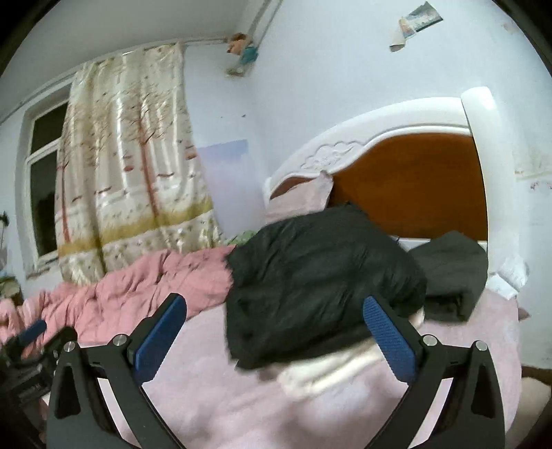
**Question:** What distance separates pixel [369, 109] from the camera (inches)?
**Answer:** approximately 25.1 inches

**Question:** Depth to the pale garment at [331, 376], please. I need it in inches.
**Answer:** approximately 9.8 inches

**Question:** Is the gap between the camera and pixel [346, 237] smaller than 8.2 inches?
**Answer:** no

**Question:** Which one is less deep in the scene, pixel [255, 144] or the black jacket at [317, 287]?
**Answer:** the black jacket at [317, 287]

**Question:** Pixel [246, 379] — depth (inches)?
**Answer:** approximately 12.4 inches

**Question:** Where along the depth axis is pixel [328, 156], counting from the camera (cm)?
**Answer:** approximately 85.6 centimetres

